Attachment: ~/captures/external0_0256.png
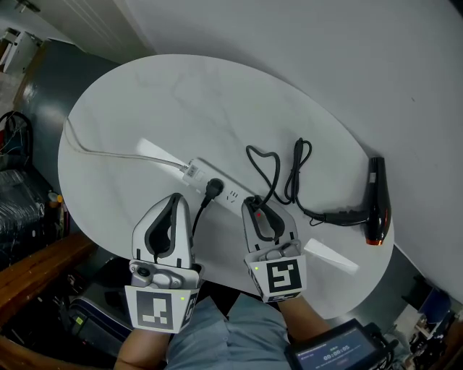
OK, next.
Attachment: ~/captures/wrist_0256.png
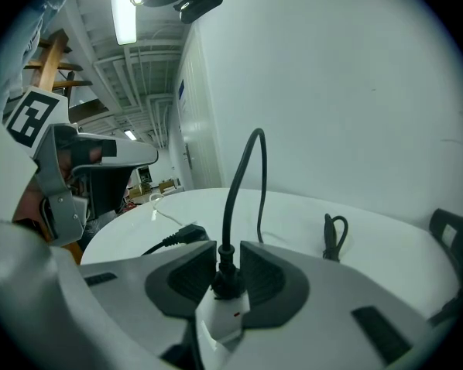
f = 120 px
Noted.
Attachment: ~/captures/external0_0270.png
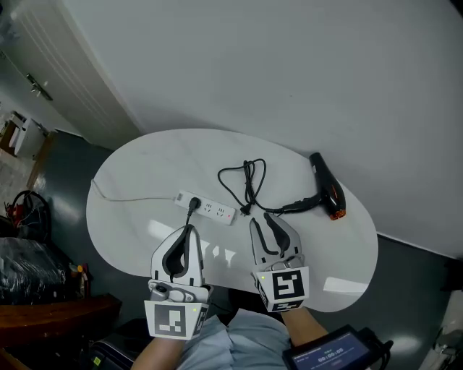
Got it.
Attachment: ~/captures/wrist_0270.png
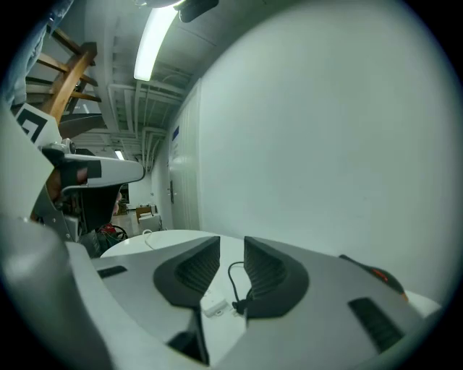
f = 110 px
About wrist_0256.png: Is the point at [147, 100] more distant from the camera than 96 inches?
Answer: no
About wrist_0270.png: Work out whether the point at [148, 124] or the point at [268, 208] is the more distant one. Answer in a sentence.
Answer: Comparing the point at [268, 208] and the point at [148, 124], the more distant object is the point at [148, 124].
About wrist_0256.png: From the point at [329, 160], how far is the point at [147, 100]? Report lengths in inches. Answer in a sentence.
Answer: distance from the point at [329, 160] to the point at [147, 100] is roughly 93.8 inches
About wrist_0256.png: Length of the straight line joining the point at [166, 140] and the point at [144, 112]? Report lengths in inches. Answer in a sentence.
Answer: The direct distance between the point at [166, 140] and the point at [144, 112] works out to 55.6 inches.
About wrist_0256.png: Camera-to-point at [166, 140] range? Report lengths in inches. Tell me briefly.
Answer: The point at [166, 140] sits 128.3 inches from the camera.
